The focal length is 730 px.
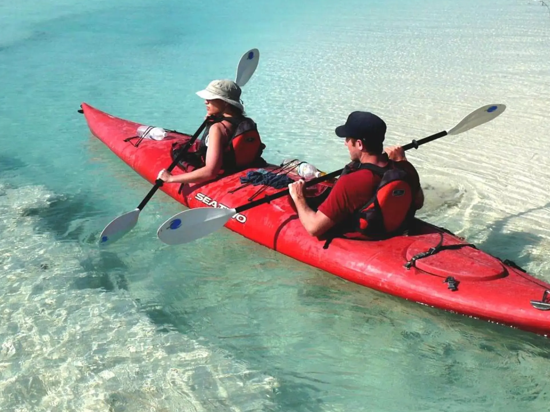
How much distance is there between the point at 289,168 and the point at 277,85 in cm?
446

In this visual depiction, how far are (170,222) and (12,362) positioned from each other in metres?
1.30

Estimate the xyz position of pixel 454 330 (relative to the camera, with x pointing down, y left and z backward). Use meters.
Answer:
(0.74, -1.07, -4.40)

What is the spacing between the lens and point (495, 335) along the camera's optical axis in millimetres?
4324

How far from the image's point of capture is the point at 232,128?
18.8ft

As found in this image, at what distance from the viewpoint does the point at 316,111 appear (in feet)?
28.7

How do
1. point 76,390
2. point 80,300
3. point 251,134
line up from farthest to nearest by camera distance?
1. point 251,134
2. point 80,300
3. point 76,390

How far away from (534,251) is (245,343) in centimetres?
227

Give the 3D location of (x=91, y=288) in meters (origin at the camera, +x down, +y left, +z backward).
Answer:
(0.56, 1.25, -4.99)

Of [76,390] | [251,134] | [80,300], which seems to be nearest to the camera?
[76,390]

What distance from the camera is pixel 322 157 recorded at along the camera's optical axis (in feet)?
23.8

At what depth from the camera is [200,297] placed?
4882 millimetres

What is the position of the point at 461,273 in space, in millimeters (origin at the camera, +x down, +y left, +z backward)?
(393, -1097, -4323)

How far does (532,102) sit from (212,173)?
4766 millimetres

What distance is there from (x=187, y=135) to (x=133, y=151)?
1.75 ft

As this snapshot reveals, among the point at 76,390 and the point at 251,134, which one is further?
the point at 251,134

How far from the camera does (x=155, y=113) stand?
915 cm

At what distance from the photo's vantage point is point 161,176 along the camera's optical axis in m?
5.91

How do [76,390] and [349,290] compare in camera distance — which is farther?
[349,290]

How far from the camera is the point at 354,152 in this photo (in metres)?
4.56

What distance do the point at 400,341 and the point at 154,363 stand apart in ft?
4.73

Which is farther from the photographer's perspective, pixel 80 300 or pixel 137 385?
pixel 80 300

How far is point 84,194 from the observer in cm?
657
